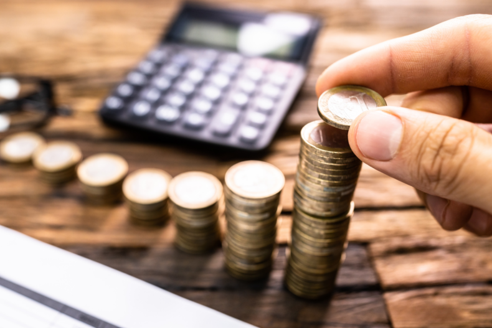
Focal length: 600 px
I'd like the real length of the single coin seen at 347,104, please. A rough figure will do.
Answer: 1 in
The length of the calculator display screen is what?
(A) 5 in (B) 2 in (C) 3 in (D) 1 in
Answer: (C) 3 in
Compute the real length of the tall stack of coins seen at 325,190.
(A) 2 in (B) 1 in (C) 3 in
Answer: (C) 3 in
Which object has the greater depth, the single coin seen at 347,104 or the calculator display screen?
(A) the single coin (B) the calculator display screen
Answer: (B) the calculator display screen
